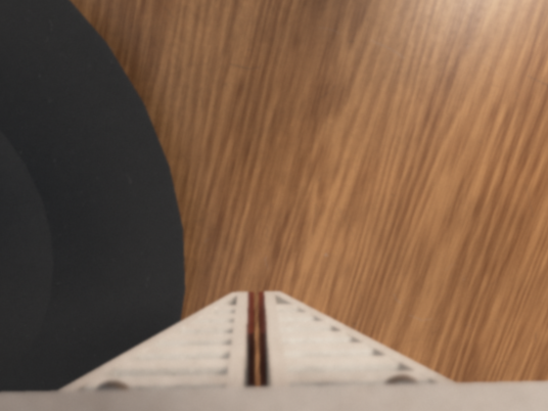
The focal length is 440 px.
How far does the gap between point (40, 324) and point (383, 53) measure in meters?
0.18

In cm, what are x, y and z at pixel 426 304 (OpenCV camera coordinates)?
(6.4, 4.2, 18.8)

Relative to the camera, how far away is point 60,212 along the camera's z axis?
170mm

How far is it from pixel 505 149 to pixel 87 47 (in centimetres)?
16.1

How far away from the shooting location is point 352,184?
0.18 meters

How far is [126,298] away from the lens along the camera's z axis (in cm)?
17.0

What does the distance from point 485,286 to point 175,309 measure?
0.13 meters

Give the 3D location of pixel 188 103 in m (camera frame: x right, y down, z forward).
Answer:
(-0.033, -0.040, 0.170)

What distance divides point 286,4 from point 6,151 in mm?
121

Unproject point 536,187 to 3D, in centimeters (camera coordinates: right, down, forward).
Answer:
(10.5, -0.7, 18.0)

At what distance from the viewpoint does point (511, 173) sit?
7.02 inches

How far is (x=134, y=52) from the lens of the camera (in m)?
0.17

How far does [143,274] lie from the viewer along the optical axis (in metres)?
0.17

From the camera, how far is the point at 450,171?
17.8 centimetres

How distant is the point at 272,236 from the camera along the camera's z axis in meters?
0.18

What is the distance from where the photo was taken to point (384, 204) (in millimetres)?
180
